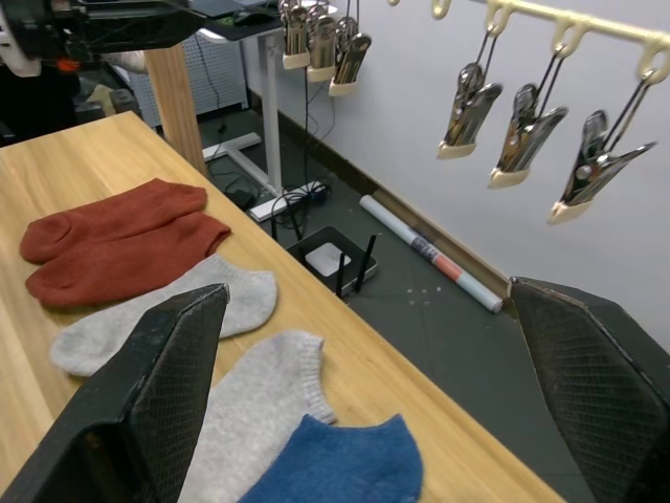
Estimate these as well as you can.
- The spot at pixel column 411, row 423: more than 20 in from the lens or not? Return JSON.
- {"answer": false}
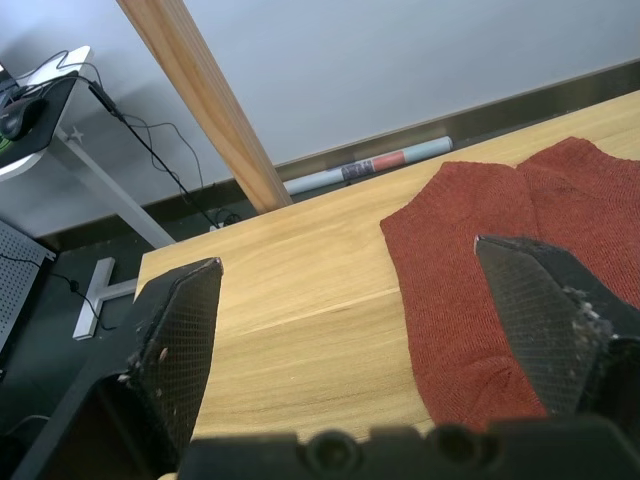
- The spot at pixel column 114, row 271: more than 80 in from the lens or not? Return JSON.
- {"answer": false}
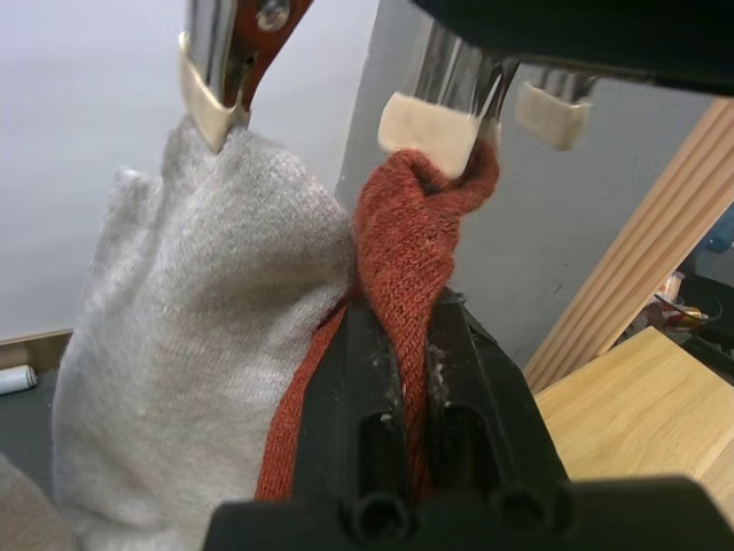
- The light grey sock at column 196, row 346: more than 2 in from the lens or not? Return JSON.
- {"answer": true}
